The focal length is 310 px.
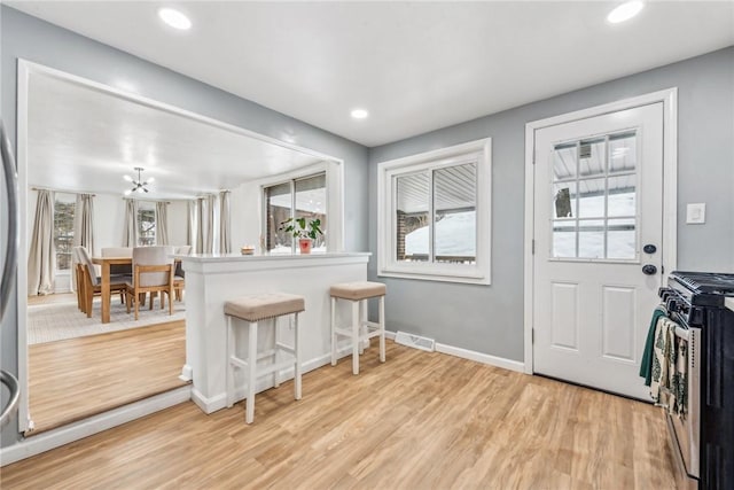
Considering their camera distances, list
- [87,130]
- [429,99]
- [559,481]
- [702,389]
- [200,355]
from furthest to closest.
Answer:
[87,130] → [429,99] → [200,355] → [559,481] → [702,389]

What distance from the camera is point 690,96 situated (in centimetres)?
200

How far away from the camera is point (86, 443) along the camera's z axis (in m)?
1.73

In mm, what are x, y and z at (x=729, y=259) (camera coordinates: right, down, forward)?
(2189, 90, 1870)

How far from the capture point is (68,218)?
22.3 ft

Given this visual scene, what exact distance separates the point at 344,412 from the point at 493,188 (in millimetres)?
2230

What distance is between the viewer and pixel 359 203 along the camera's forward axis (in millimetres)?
3697

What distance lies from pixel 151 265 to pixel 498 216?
4.32m

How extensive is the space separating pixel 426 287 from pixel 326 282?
1.11m

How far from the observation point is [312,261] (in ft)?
9.04

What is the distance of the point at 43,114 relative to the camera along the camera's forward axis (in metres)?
2.88

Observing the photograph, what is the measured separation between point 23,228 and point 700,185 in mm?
4023

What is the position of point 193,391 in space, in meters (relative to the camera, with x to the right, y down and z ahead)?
(-1.23, 1.04, 2.19)

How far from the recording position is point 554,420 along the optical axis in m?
1.97

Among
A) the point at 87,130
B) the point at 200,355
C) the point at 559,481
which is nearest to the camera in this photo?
the point at 559,481

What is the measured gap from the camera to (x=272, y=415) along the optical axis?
6.61ft

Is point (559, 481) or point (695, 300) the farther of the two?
point (559, 481)

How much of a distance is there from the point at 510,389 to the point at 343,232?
214cm

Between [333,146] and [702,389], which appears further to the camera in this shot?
[333,146]

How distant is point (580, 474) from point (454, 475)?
621mm

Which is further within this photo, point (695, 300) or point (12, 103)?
point (12, 103)

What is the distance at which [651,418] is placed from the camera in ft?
6.47

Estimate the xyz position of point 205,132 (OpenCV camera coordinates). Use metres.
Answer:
(-1.75, -1.22, 3.37)
